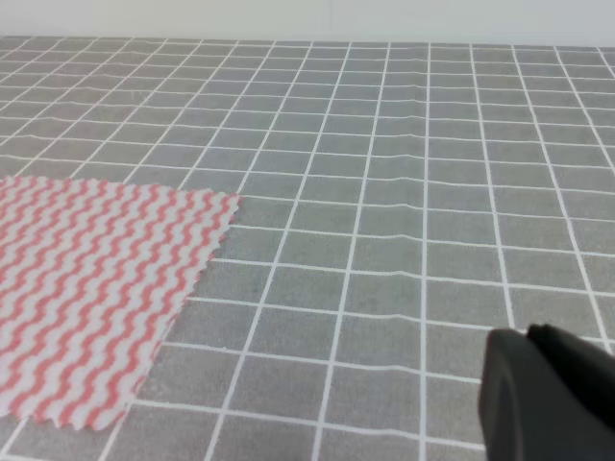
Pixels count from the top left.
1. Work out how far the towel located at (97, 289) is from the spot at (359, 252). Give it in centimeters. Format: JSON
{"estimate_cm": 16.4}
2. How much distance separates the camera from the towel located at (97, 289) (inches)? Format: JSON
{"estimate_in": 13.9}
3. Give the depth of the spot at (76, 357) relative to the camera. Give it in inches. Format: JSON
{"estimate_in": 12.2}
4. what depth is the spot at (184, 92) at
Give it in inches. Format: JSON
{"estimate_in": 23.6}
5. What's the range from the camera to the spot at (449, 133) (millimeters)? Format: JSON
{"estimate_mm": 508}
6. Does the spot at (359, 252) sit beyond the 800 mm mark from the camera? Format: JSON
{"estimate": false}
